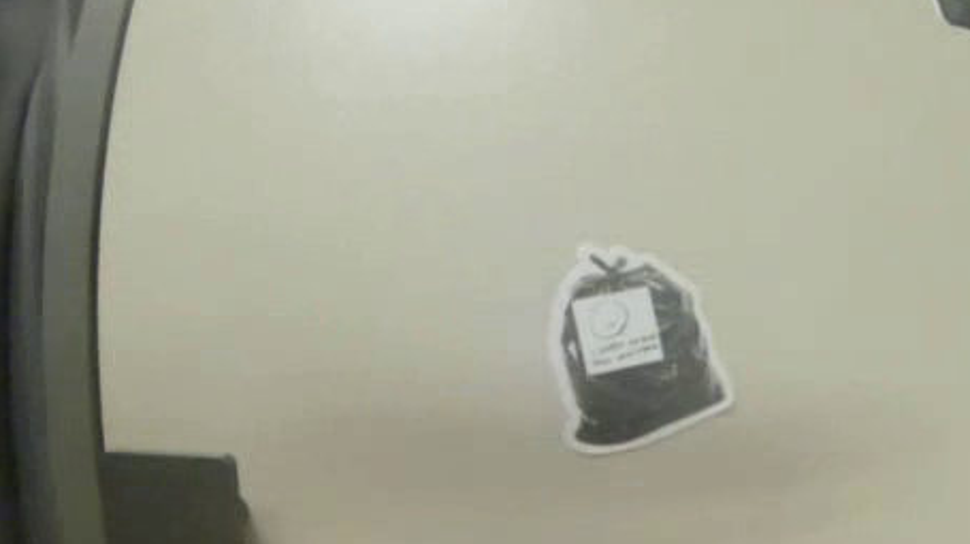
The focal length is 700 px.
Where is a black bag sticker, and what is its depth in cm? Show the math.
Pixel: (644, 378)
Endpoints: (550, 358), (705, 328)
Span in the image = sqrt((705 - 550)^2 + (358 - 328)^2) = 158 px
True span: about 3.0 cm
Distance = focal length * true span / span in the image = 700 * 3.0 / 158 = 13.3 cm
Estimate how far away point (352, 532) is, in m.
0.13
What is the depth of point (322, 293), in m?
0.13
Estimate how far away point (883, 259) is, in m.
0.13
